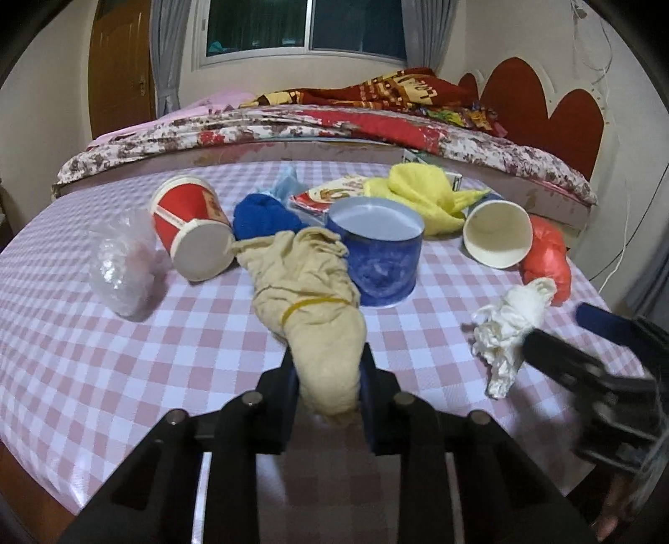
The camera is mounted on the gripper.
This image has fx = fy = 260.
(1) Which object has the greater depth, point (410, 223) or point (409, 98)? Answer in a sentence.
Solution: In this photo, of point (410, 223) and point (409, 98), the more distant one is point (409, 98).
(2) From this vantage point, how far off is point (477, 391)? Report lengths in metres. No need to be exact. Answer in a sentence.
Solution: The camera depth at point (477, 391) is 0.12 metres.
(3) Where along the depth axis is point (397, 232), counting from the camera? Report lengths in metres. No need to be exact. Answer in a sentence.
Solution: Looking through the camera, point (397, 232) is about 0.16 metres away.
(4) Estimate depth: point (500, 172). Report lengths in metres. No need to be exact. Answer in a sentence.
Solution: The z-distance from the camera to point (500, 172) is 0.51 metres.
(5) Compute the depth of point (158, 180) in camera coordinates. Report lengths in metres. No need to be exact. Answer in a sentence.
Solution: The z-distance from the camera to point (158, 180) is 0.38 metres.
(6) Could you estimate how far point (502, 144) is from the camera? Report lengths in metres. No need to be exact. Answer in a sentence.
Solution: Relative to the camera, point (502, 144) sits at a depth of 0.56 metres.
